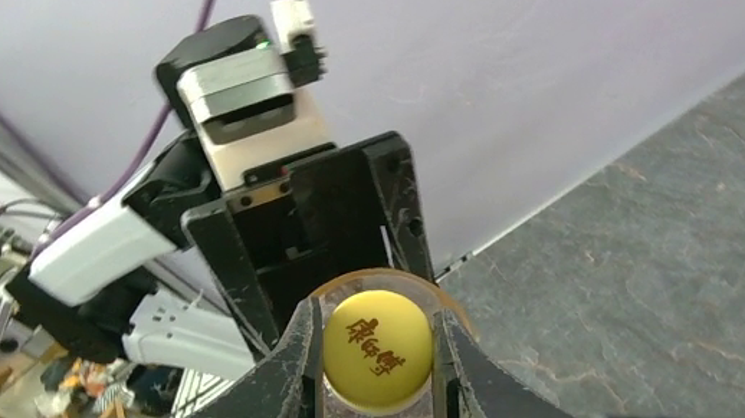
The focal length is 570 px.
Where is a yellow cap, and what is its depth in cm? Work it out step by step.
Location: (376, 333)
Opposite edges: (378, 290), (378, 411)
Span in pixels = 411 − 290 = 121 px
Real span ≈ 2.9 cm
Distance = focal length × real span ÷ span in pixels = 570 × 2.9 ÷ 121 = 13.7 cm
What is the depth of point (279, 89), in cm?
23.2
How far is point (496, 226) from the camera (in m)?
0.855
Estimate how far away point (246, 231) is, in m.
0.286
